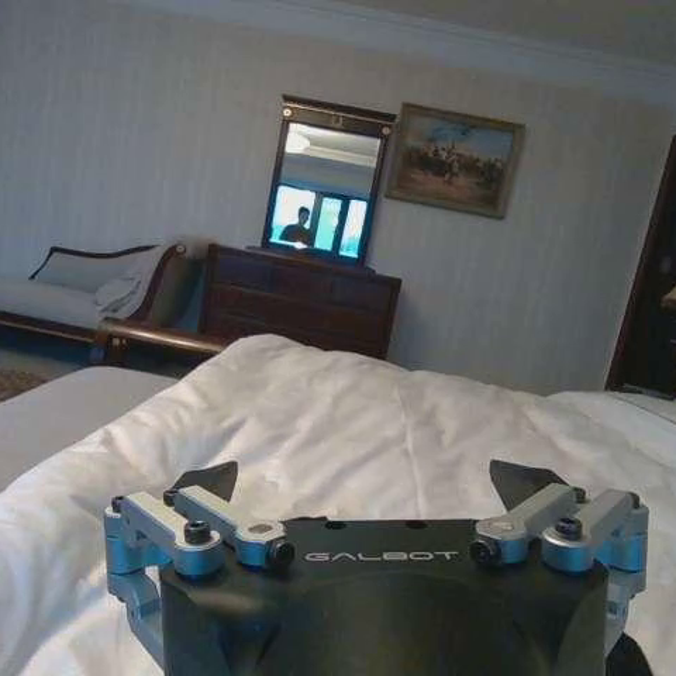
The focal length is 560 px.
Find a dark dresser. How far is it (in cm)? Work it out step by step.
Pixel: (330, 306)
Opposite edges: (204, 288), (393, 313)
Apparent size = √((393 - 204)² + (313 - 288)²) = 191 px
Real size ≈ 113.8 cm
Depth = focal length · real size / apparent size = 560 · 113.8 / 191 = 333.7 cm
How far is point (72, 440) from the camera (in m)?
1.20
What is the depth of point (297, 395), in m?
1.23
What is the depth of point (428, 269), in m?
3.74
